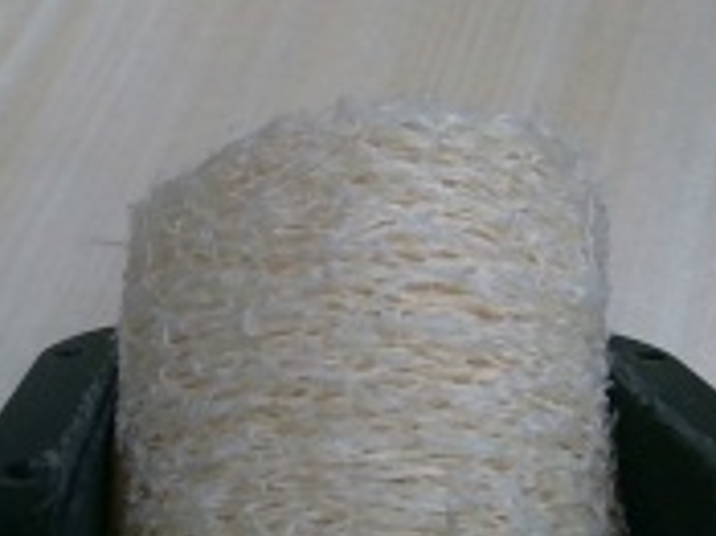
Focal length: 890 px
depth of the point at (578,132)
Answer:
I'd say 16.1 centimeters.
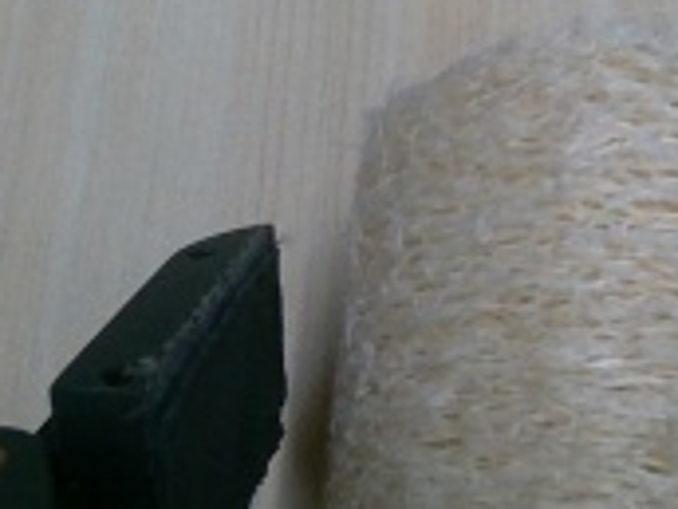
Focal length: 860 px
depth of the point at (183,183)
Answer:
I'd say 13.0 centimeters.
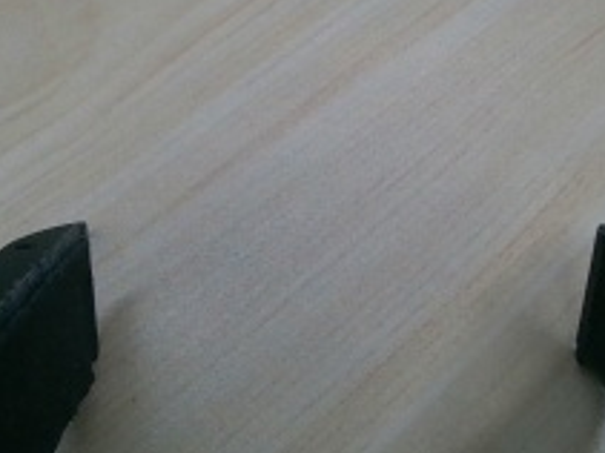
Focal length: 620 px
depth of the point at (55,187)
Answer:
I'd say 12.0 centimeters.
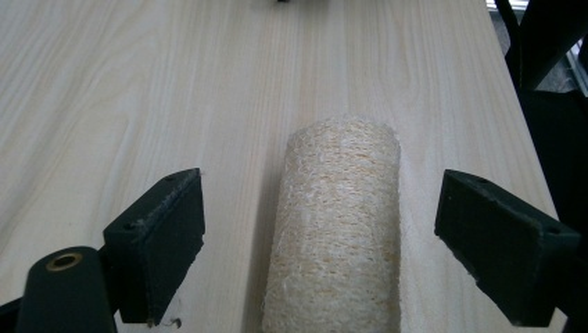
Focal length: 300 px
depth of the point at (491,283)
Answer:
I'd say 7.5 centimeters.
